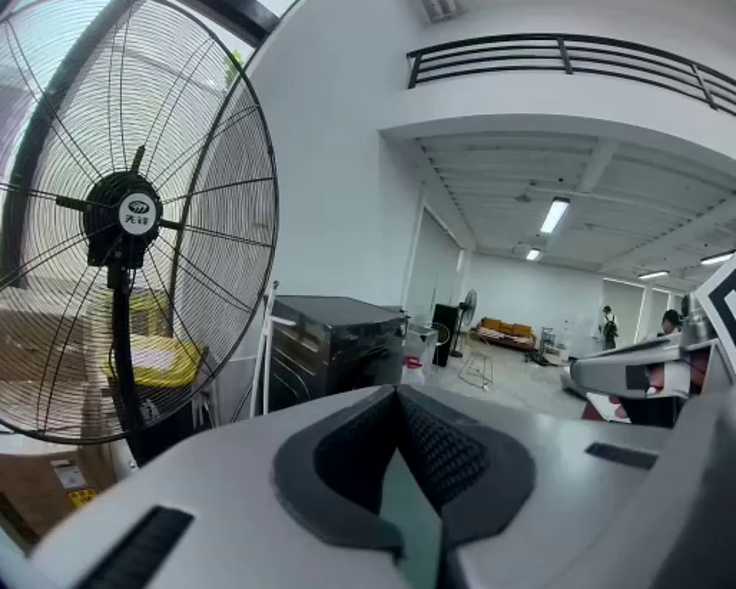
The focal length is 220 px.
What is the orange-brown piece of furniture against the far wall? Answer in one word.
Sofa
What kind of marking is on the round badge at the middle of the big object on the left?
It has a dark logo with Chinese characters below it on a white background.
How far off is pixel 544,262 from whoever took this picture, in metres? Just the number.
4.83
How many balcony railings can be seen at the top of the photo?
There is one balcony railing.
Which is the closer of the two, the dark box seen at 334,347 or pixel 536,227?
dark box seen at 334,347
